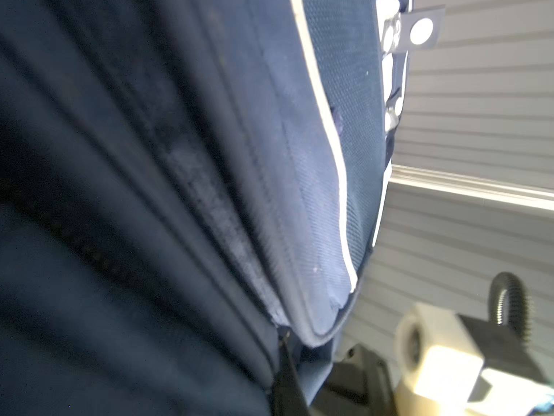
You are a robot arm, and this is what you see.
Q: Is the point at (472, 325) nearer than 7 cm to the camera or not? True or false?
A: false
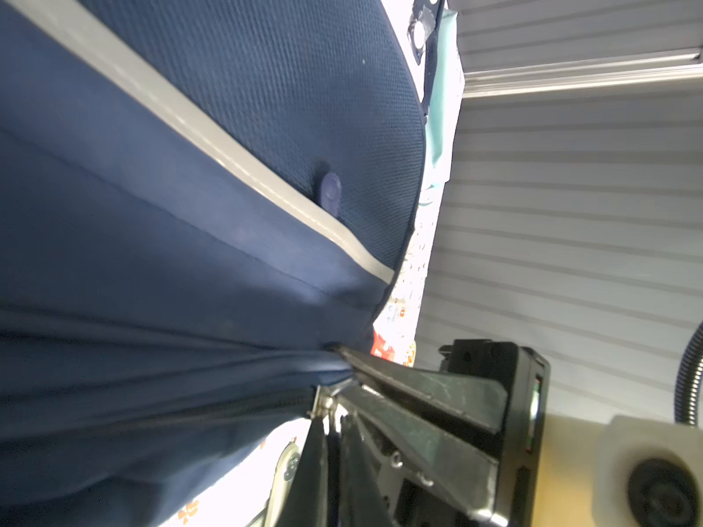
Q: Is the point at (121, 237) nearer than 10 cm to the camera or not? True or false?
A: true
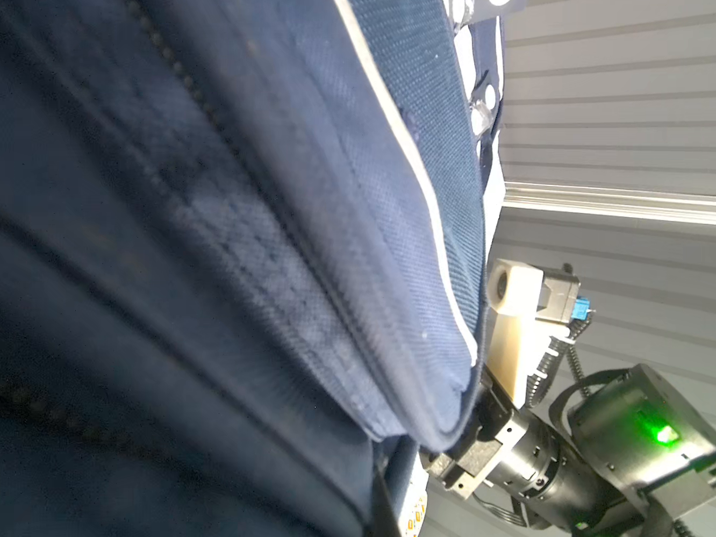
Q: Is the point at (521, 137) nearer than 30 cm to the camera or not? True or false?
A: false
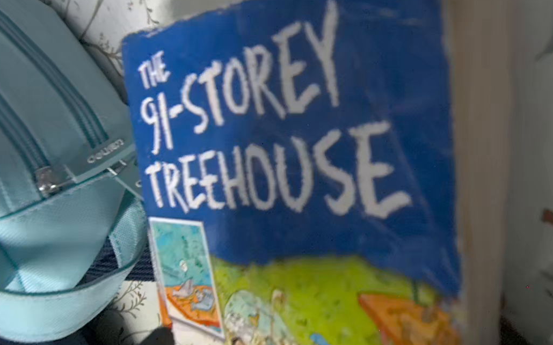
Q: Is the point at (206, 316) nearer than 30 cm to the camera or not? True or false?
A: true
